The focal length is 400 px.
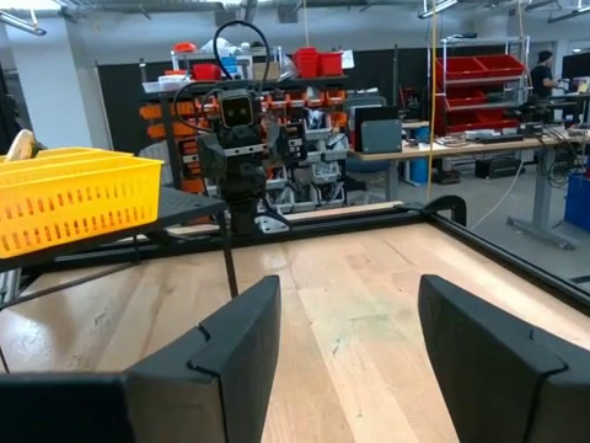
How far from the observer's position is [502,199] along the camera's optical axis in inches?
148.65

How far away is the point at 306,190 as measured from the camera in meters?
2.459

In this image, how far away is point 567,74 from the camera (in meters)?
4.498

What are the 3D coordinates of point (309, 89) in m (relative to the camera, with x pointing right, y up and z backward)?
(0.083, 0.755, -2.265)

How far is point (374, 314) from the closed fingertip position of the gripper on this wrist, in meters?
0.382

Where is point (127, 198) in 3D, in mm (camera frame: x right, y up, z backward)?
(-148, 20, -355)

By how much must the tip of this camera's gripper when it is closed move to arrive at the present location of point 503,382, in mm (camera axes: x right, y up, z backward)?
(21, -8, 43)

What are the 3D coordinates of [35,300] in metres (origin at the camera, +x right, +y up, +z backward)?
(-0.391, -0.120, -0.604)

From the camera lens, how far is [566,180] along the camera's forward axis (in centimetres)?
308.6

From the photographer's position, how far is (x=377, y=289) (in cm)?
53.2

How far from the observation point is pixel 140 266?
704mm

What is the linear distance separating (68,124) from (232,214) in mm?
4757

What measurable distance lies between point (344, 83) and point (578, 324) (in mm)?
2098

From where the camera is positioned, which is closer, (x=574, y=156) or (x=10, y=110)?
(x=10, y=110)

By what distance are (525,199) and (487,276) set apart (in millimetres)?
3700

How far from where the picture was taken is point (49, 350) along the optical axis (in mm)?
466

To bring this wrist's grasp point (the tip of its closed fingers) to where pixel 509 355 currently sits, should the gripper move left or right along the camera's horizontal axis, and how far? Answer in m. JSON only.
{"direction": "right", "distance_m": 0.021}

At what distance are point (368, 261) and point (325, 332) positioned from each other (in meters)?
0.212

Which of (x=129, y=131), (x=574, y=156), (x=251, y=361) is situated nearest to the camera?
(x=251, y=361)

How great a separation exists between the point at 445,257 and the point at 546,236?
263.5cm

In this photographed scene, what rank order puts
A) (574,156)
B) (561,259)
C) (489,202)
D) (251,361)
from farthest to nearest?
(489,202), (574,156), (561,259), (251,361)

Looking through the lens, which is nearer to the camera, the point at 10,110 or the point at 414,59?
the point at 10,110

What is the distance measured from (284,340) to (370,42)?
197.62 inches

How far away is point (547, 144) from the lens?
2.347m

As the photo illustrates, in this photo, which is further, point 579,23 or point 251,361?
point 579,23

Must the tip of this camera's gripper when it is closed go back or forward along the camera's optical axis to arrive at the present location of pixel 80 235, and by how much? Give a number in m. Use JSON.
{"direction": "forward", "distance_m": 0.231}

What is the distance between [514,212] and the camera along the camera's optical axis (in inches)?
132.75
